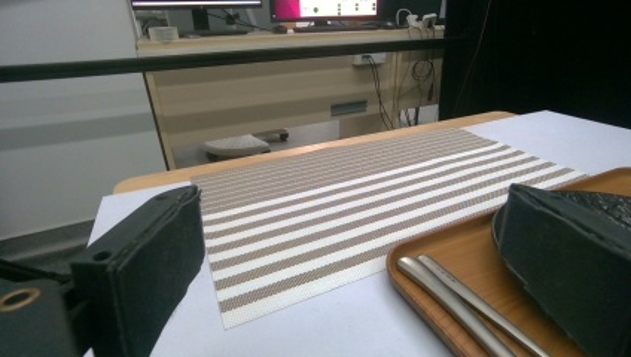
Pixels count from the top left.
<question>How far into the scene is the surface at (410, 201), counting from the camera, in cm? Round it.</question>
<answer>35 cm.</answer>
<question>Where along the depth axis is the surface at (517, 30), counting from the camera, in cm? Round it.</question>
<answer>124 cm.</answer>
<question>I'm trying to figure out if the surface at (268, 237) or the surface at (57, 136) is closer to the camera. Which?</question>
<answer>The surface at (268, 237).</answer>
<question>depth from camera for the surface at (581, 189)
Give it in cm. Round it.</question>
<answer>35 cm.</answer>
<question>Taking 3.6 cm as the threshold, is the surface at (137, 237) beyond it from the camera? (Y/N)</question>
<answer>Y.</answer>
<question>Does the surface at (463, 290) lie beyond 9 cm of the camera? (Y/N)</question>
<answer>Y.</answer>
